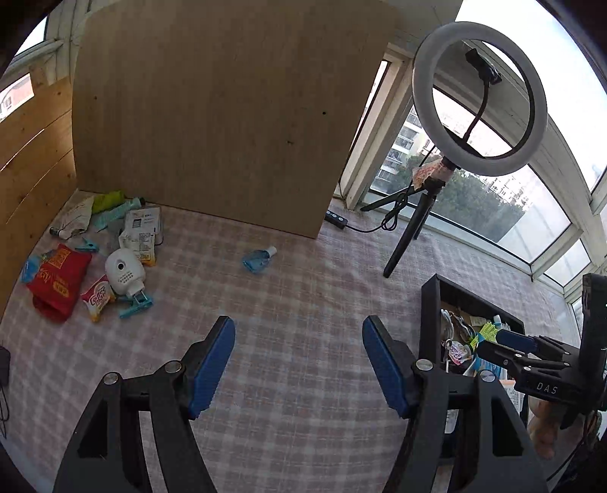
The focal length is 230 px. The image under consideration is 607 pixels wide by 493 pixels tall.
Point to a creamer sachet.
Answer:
(97, 300)

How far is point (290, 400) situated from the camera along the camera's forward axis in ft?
0.79

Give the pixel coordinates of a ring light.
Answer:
[480,99]

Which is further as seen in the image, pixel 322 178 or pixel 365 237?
pixel 365 237

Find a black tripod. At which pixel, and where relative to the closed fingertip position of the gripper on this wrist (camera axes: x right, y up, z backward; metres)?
(412,228), offset (0.186, 0.083, -0.223)

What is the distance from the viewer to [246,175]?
0.33 m

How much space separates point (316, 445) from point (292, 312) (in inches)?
7.16

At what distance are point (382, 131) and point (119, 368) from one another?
1.724ft

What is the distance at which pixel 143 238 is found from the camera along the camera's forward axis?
0.930ft

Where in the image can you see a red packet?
(57, 283)

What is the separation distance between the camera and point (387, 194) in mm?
503

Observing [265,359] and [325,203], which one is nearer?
[265,359]

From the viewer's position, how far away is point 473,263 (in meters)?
0.50

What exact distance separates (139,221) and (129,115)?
18.3cm

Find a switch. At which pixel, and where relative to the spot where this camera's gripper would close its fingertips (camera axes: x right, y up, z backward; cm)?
(336, 219), offset (6.8, 10.5, -29.7)

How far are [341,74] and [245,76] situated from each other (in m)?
0.12

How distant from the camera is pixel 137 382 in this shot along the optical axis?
0.06 metres

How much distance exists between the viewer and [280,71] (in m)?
0.23

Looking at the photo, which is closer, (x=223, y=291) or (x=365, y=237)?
(x=223, y=291)

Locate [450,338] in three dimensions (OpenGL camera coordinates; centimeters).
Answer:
(25.8, -14.0, -32.2)

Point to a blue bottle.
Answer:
[259,260]

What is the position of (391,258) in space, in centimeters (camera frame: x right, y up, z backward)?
(15.8, -0.3, -38.2)

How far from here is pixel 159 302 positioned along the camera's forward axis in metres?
0.27
